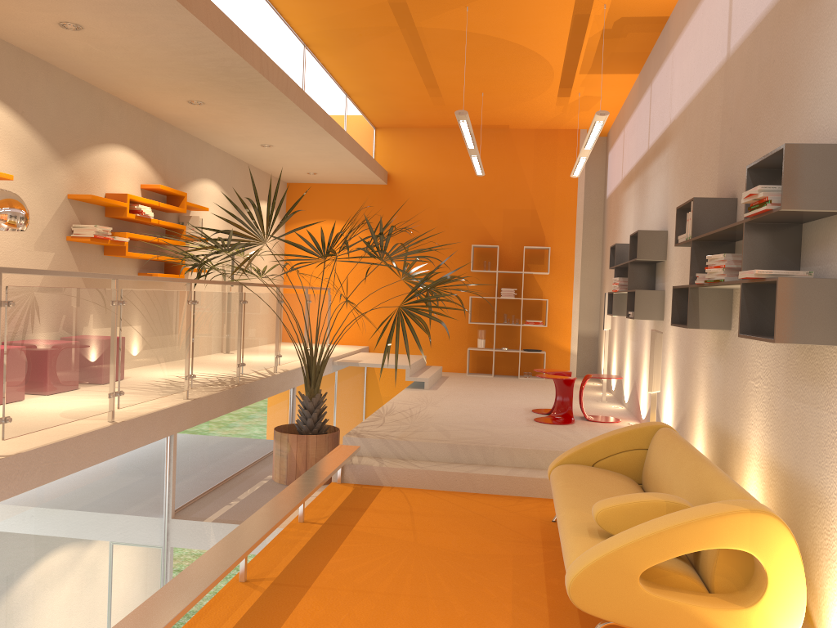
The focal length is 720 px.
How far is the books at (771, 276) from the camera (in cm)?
309.4
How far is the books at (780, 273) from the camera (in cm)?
310.5
